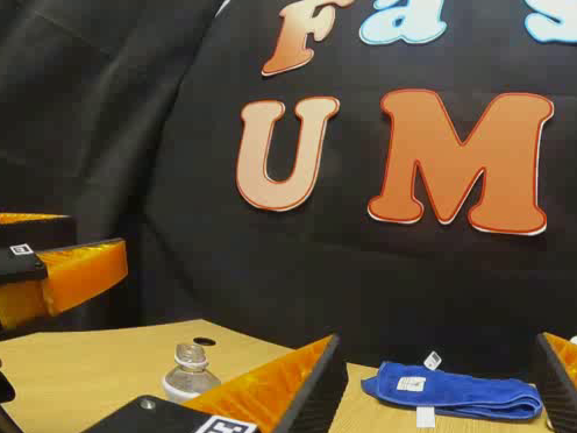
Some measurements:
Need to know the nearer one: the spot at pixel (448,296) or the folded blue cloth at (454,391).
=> the folded blue cloth at (454,391)
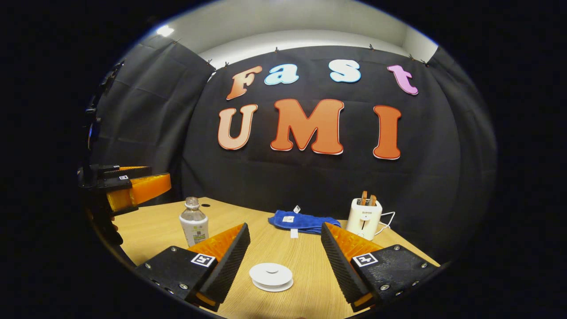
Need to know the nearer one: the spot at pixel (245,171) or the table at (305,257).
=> the table at (305,257)
